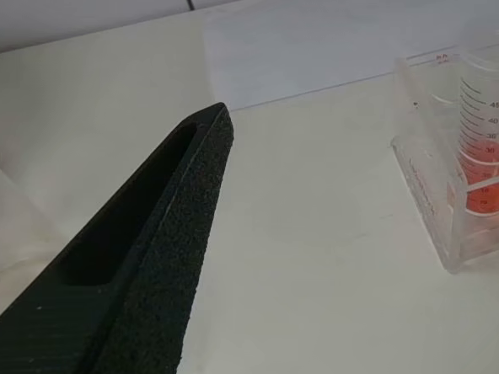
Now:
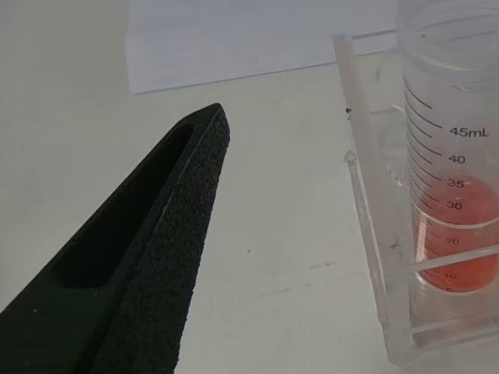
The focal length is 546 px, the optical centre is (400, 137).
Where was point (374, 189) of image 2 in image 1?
[415, 162]
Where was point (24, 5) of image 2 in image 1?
[114, 52]
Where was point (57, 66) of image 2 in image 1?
[156, 97]
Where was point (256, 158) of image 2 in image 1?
[326, 149]
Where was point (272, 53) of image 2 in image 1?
[321, 74]
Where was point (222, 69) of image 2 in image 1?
[286, 89]
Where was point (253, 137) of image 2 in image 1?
[320, 135]
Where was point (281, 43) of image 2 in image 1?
[326, 66]
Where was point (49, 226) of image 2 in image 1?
hidden
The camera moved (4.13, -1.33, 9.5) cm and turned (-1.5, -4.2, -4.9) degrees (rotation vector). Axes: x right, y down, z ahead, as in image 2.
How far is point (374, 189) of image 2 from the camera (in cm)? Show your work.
Same point in image 1: (415, 162)
Lens distortion: small
Corrected for the turn = (415, 162) rotated by (1.5, 4.2, 4.9) degrees = (454, 151)
Disparity in x = 454 - 374 = 80 px
Pixels from centre = 454 - 400 = 54 px
Depth = (focal length · move right - pixels from centre · move ahead) / disparity = (546 · 4.13 - 54 · 9.5) / 80 = (2254.98 - 513) / 80 = 1741.98 / 80 = 21.8 cm
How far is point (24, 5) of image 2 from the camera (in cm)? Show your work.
Same point in image 1: (114, 52)
Lens distortion: too large to triangulate
Estimated depth ≈ 29.8 cm
